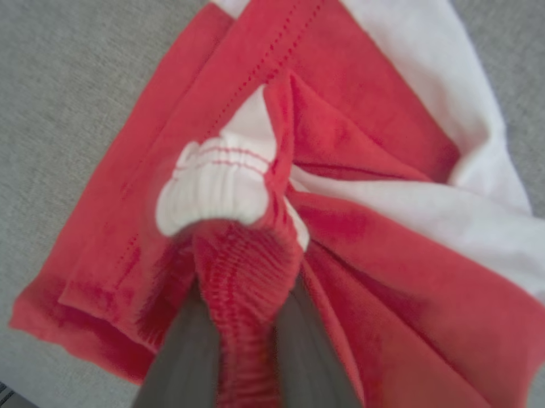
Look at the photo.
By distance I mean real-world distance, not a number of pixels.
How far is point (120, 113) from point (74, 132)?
20 mm.
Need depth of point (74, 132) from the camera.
99 mm.
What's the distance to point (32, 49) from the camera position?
93 mm.
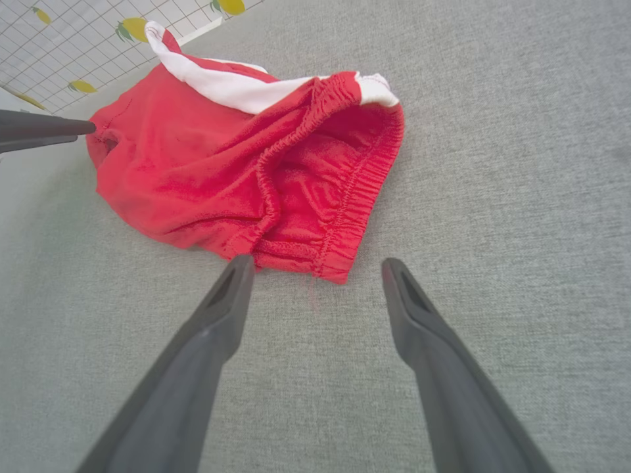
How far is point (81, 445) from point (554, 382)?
294 mm.
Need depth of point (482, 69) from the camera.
182 mm.
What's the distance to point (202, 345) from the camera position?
73 mm.
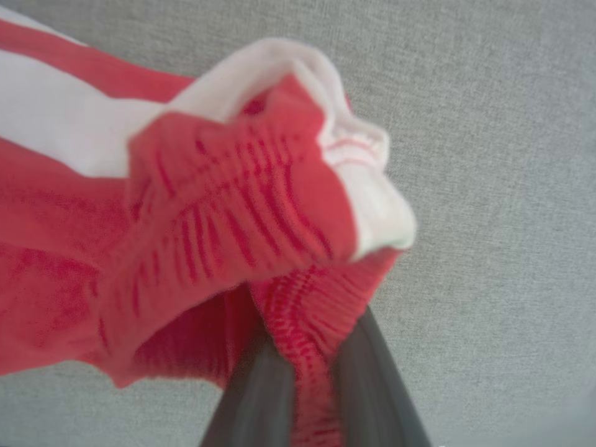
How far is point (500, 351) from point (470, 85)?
147 mm.
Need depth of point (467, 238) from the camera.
150 mm.
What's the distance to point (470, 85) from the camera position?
133 mm.
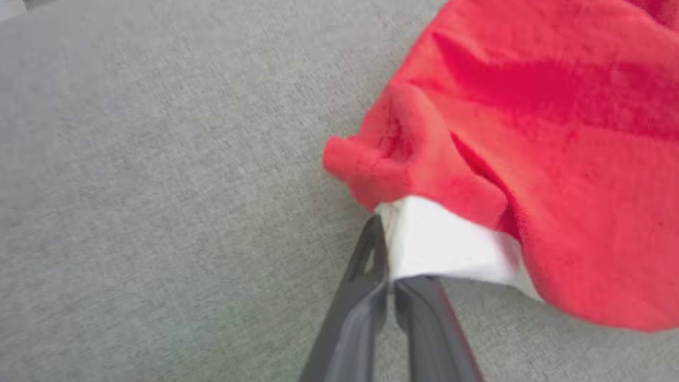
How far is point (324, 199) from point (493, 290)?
82 mm.
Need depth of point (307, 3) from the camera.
189 mm.
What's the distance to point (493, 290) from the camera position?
141 mm.
